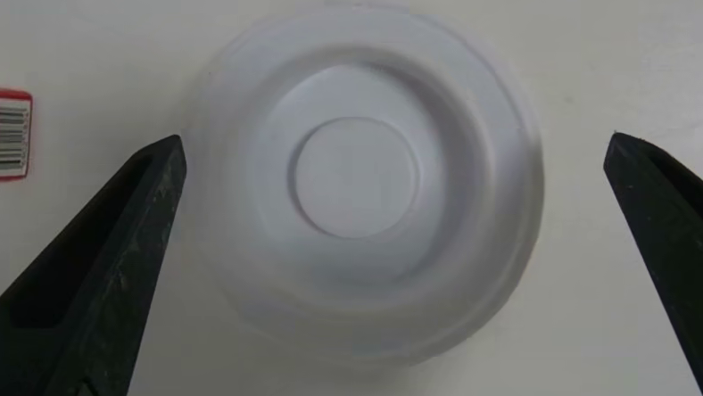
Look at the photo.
> Need depth of pixel (452, 177) from the camera. Report lengths in m.
0.182 metres.
> Is the distance from the camera to pixel (81, 257) smaller than the distance from the camera to pixel (202, 213)? Return a boolean.
True
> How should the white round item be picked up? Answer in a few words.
Grip it gently by the rim
> So how far away from us is pixel (335, 229) in this picture (m)?
0.194 metres.
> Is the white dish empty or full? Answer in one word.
Empty
> How far away does the white round dish at (357, 177) sit from the point where this was shot (m)?
0.186 metres.
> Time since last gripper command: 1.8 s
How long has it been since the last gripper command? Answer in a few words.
1.8 seconds
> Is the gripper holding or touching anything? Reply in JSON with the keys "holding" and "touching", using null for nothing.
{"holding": null, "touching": null}
